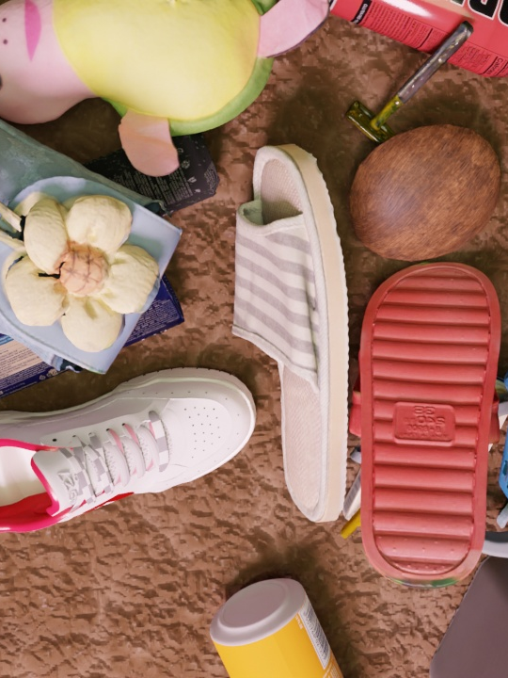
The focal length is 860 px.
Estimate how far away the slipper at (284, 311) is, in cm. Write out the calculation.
Edges: (300, 147), (300, 511)
Physical size across the view: about 25.5 cm
Apparent size = 511 - 147 = 364 px
Distance = focal length * physical size / apparent size = 860 * 25.5 / 364 = 60.2 cm
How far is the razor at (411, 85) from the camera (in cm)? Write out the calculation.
Edges: (349, 121), (473, 29)
Physical size across the view: about 10.4 cm
Apparent size = sqrt((473 - 349)^2 + (121 - 29)^2) = 154 px
Distance = focal length * physical size / apparent size = 860 * 10.4 / 154 = 58.1 cm
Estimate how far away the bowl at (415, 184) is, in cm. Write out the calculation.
Edges: (350, 190), (500, 190)
Physical size across the view: about 10.6 cm
Apparent size = 500 - 350 = 150 px
Distance = focal length * physical size / apparent size = 860 * 10.6 / 150 = 60.8 cm
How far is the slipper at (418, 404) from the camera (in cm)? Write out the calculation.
Edges: (430, 262), (424, 586)
Physical size across the view: about 22.3 cm
Apparent size = sqrt((430 - 424)^2 + (586 - 262)^2) = 324 px
Distance = focal length * physical size / apparent size = 860 * 22.3 / 324 = 59.2 cm
